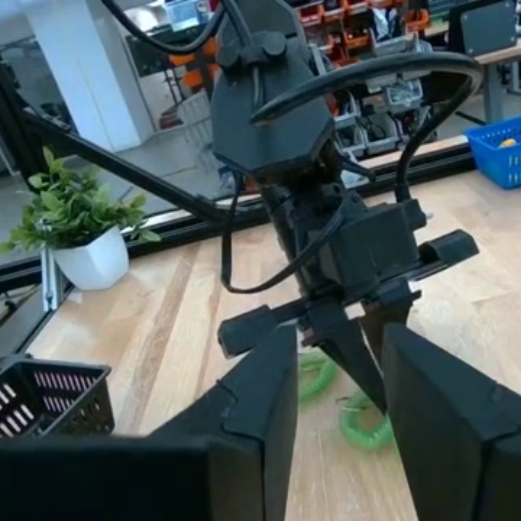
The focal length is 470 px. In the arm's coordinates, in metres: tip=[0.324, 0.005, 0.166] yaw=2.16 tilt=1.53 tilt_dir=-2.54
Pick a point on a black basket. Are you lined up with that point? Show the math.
Black basket: at (44, 398)
Spot straight below the gripper: below the image
Offset right in the image ≈ -0.266 m
Offset up in the image ≈ 0.223 m
Image right, in the arm's axes = (cos(yaw), sin(yaw)) = (cos(2.16), sin(2.16)) = (-0.556, 0.831)
Image up, in the arm's axes = (-sin(yaw), cos(yaw)) = (-0.831, -0.556)
Move = offset right × image right + offset up × image up = -0.266 × (-0.556, 0.831) + 0.223 × (-0.831, -0.556) = (-0.037, -0.345) m
Goal = tip + move = (0.324, 0.005) + (-0.037, -0.345) = (0.287, -0.340) m
Distance to move = √((-0.037)² + (-0.345)²) = 0.347 m
Lined up (within 0.02 m)? 0.347 ≥ 0.02, so no
